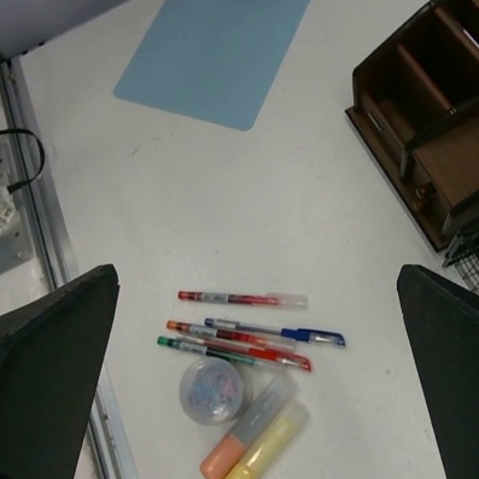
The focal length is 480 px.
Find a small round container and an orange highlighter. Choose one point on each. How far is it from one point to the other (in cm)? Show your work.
Small round container: pixel (212, 387), depth ≈ 44.0 cm
Orange highlighter: pixel (274, 398), depth ≈ 46.4 cm
Gap across the image ≈ 6.1 cm
Depth gap = 46.4 − 44.0 = 2.4 cm
Distance = √(gap across the image² + depth gap²) = √(6.1² + 2.4²) = 6.6 cm
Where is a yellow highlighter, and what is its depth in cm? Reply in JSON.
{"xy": [290, 422], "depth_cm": 45.3}
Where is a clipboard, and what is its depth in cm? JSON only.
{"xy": [206, 60], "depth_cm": 65.0}
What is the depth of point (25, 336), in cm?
9.2
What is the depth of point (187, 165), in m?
0.591
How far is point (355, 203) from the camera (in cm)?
52.8
